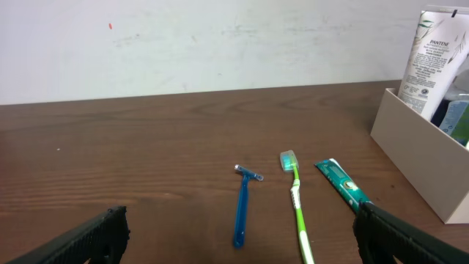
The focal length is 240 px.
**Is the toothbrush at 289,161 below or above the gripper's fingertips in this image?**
In the image, the toothbrush at 289,161 is above the gripper's fingertips.

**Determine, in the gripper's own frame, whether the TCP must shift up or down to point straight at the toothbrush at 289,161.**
Go down.

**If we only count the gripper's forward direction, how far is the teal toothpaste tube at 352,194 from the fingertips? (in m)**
Something like 0.162m.

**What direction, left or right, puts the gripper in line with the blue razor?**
Going by the photo, right.

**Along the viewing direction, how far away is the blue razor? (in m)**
That's 0.348m.

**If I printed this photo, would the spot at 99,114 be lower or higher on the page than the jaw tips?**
In the photo, the spot at 99,114 appears higher than the jaw tips.

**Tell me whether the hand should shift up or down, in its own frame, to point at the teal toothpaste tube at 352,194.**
It's down.

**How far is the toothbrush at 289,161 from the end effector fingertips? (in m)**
My estimate: 0.275m.

